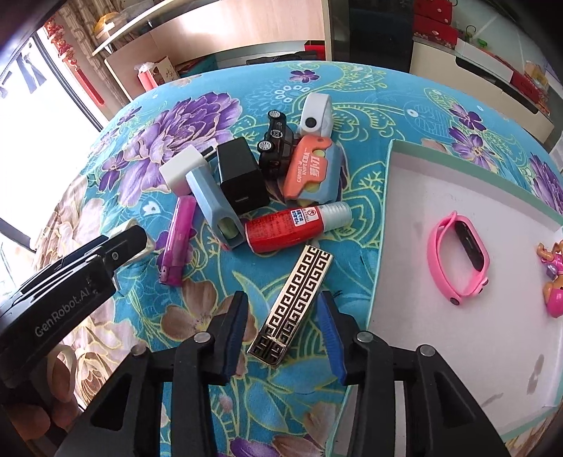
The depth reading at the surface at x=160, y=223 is 0.18 metres.
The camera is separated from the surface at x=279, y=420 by 0.11 metres.
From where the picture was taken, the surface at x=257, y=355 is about 0.12 metres away.
